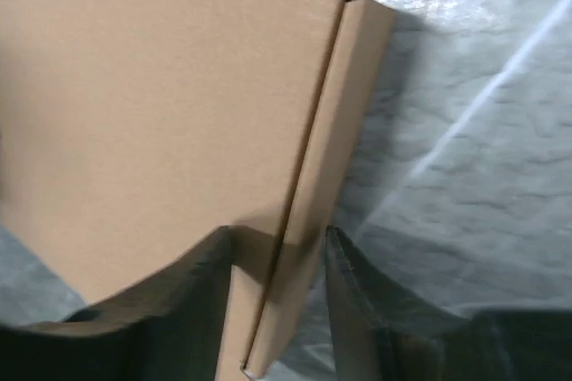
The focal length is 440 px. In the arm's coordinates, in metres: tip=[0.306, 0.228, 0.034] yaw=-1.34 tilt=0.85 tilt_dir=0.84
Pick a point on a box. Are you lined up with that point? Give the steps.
Box: at (174, 95)
Spot straight below the gripper: (276, 236)
Gap right in the picture ≈ -0.033 m
Gap up in the picture ≈ 0.048 m
Picture right, in the arm's axes = (cos(yaw), sin(yaw)) = (cos(-1.34), sin(-1.34)) = (0.229, -0.973)
Picture up, in the arm's axes = (-sin(yaw), cos(yaw)) = (0.973, 0.229)
Move = gap right × picture right + gap up × picture up = -0.033 × (0.229, -0.973) + 0.048 × (0.973, 0.229) = (0.039, 0.043) m
Target = tip + move = (0.306, 0.228) + (0.039, 0.043) = (0.345, 0.271) m
Length of the move = √(0.039² + 0.043²) = 0.058 m
Lined up (within 0.02 m)? 0.058 ≥ 0.02, so no
